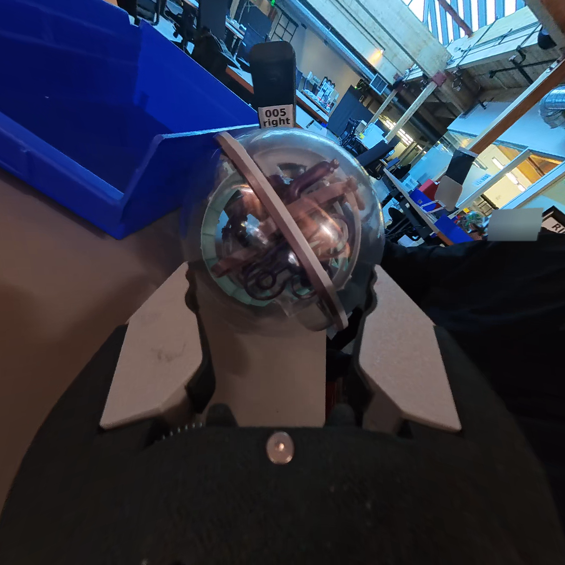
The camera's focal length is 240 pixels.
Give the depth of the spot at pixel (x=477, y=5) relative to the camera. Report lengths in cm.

The camera is 469.9 cm from the spot at pixel (x=477, y=5).

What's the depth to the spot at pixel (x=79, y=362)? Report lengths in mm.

Around 138 mm.

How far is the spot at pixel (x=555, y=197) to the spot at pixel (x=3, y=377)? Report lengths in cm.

Close to 579.5 cm.

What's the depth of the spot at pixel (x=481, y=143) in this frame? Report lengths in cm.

I'd say 352.2 cm.

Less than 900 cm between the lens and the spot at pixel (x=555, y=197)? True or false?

true

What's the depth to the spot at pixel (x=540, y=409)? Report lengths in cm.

22.9 cm.

